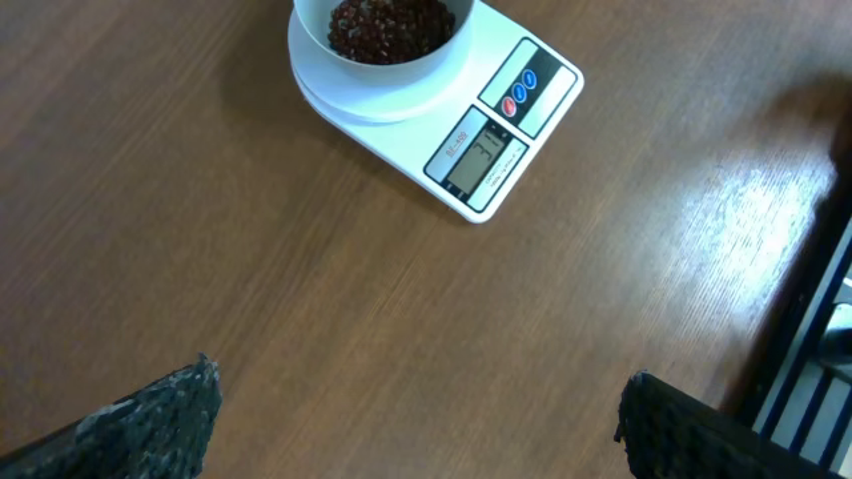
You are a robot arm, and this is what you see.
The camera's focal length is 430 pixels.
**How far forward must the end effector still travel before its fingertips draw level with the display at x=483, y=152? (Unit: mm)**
Approximately 255 mm

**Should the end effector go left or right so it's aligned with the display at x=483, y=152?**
Right

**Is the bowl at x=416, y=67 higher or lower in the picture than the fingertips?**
Higher

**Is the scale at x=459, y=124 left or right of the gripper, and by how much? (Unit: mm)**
Right by 25 mm

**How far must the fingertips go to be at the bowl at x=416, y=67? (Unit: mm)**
Approximately 240 mm

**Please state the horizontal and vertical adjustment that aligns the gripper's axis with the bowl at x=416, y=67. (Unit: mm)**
Left by 7 mm / up by 49 mm

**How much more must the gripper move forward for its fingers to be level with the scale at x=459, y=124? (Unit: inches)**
Approximately 10.4 in

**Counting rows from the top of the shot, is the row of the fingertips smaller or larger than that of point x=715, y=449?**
Smaller

